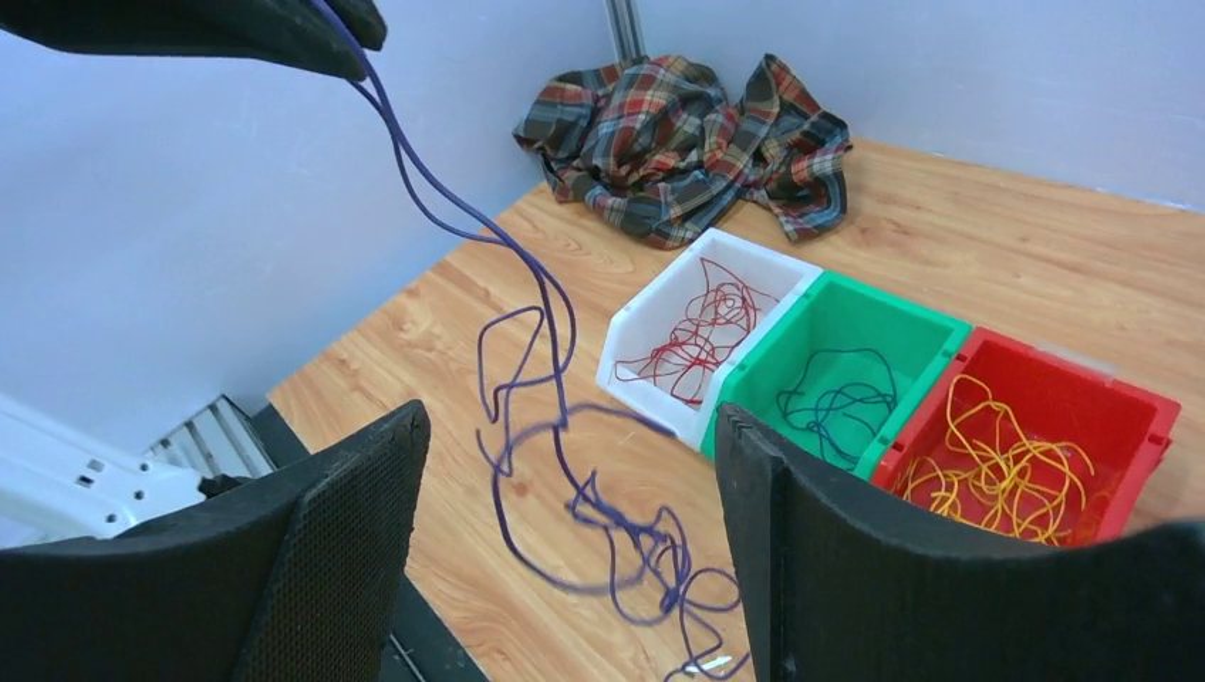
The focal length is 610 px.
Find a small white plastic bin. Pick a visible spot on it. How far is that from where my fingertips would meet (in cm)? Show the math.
Where the fingertips would meet: at (572, 418), depth ≈ 14.9 cm
Small white plastic bin: at (776, 273), depth ≈ 54.1 cm
Ahead = object depth - fingertip depth = 54.1 - 14.9 = 39.2 cm
Right of the fingertips ≈ 16.5 cm
Down from the fingertips ≈ -7.6 cm
Distance = √(ahead² + right² + down²) = √(39.2² + 16.5² + (-7.6)²) = 43.2 cm
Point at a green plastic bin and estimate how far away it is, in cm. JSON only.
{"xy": [860, 347], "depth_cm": 52.3}
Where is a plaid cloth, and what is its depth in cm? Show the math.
Position in the image: (654, 152)
Edges: (543, 159), (848, 141)
Apparent size = √((848 - 543)² + (159 - 141)²) = 306 px
Real size ≈ 37.9 cm
Distance from the camera = focal length · real size / apparent size = 610 · 37.9 / 306 = 75.6 cm
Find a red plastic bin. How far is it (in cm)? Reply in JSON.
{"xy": [1073, 405], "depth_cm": 41.1}
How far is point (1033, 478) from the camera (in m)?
0.428
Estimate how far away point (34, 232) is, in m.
0.543
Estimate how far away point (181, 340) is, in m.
0.665
